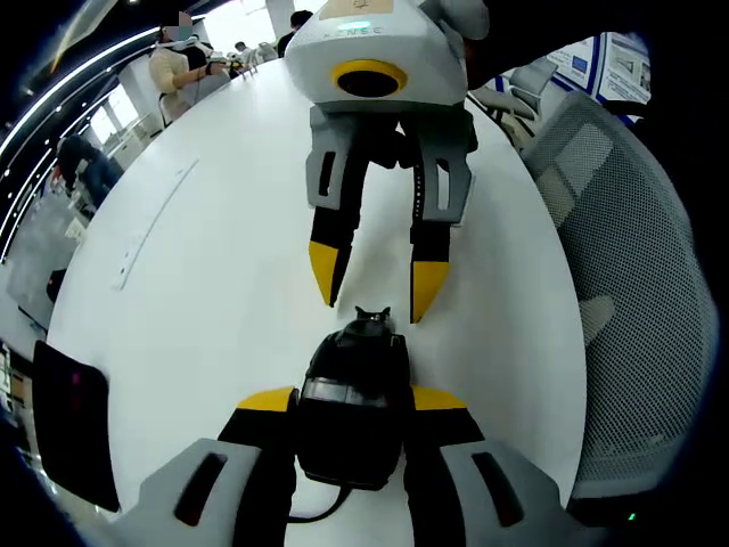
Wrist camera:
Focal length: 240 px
the spot at pixel (173, 270) distance from the spot at pixel (508, 163) (centimeters):
45.9
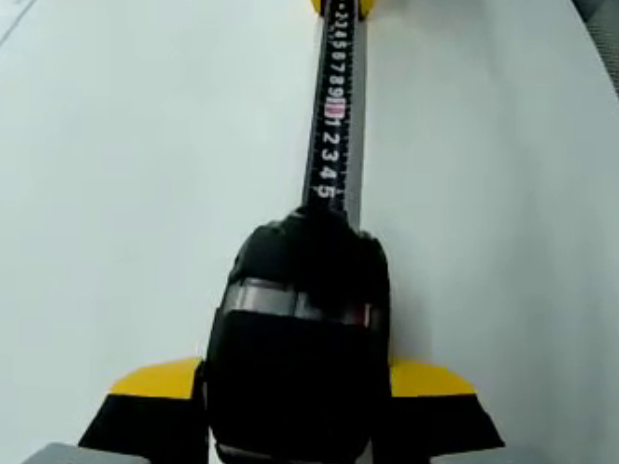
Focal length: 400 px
the spot at pixel (558, 431) distance from the spot at pixel (586, 390) (centimeters):
2.4
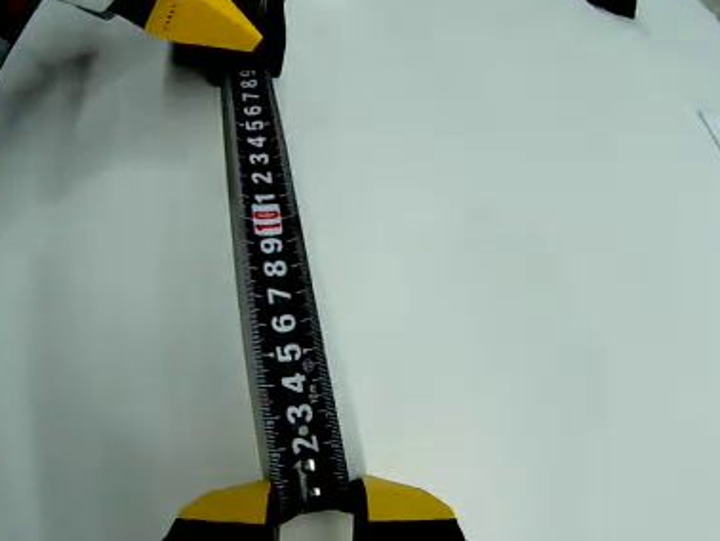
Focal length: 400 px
the spot at pixel (60, 138) distance from the spot at pixel (141, 515) (centimeters):
18.2
